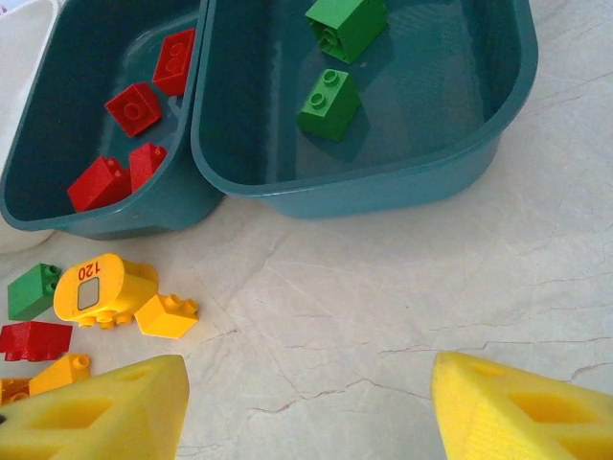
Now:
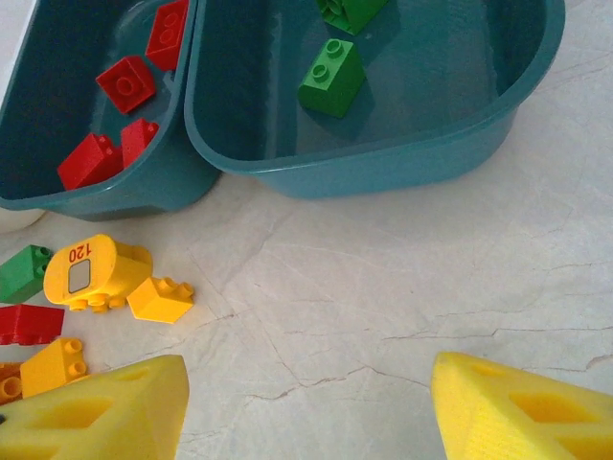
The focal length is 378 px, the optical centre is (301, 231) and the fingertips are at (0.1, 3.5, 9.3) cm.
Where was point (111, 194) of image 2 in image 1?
[119, 215]
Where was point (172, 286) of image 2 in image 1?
[178, 303]
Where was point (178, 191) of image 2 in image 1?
[183, 211]
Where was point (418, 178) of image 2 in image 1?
[411, 199]
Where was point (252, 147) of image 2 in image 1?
[254, 170]
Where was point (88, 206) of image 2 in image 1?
[97, 226]
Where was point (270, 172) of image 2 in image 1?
[271, 196]
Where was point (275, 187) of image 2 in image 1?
[276, 208]
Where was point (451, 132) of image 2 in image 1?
[442, 158]
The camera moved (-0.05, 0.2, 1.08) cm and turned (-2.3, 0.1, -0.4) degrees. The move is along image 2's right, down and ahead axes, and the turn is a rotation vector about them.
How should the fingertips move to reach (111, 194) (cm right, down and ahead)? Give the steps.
Same point in image 1: (119, 215)
Lens distortion: small
Corrected for the turn = (119, 215) rotated by (2.3, -0.1, 0.4) degrees = (118, 198)
Parallax in x = 118 - 111 = 7 px, too small to triangulate
Depth by eye ≈ 20.5 cm
Right of the camera = (x - centre x) × depth / focal length = (111 - 301) × 20.5 / 378 = -10.3 cm
Down from the camera = (y - centre y) × depth / focal length = (194 - 231) × 20.5 / 378 = -2.0 cm
From the fingertips = (right, down, depth) - fingertips = (-10.3, -2.0, 20.5) - (0.1, 3.5, 9.3) = (-10.4, -5.5, 11.2) cm
Between the fingers? no
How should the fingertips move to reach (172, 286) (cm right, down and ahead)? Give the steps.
Same point in image 1: (178, 303)
Lens distortion: small
Corrected for the turn = (178, 303) rotated by (2.3, -0.1, 0.4) degrees = (178, 287)
Parallax in x = 178 - 172 = 6 px, too small to triangulate
Depth by eye ≈ 21.5 cm
Right of the camera = (x - centre x) × depth / focal length = (172 - 301) × 21.5 / 378 = -7.3 cm
Down from the camera = (y - centre y) × depth / focal length = (286 - 231) × 21.5 / 378 = 3.1 cm
From the fingertips = (right, down, depth) - fingertips = (-7.3, 3.1, 21.5) - (0.1, 3.5, 9.3) = (-7.4, -0.4, 12.2) cm
Between the fingers? no
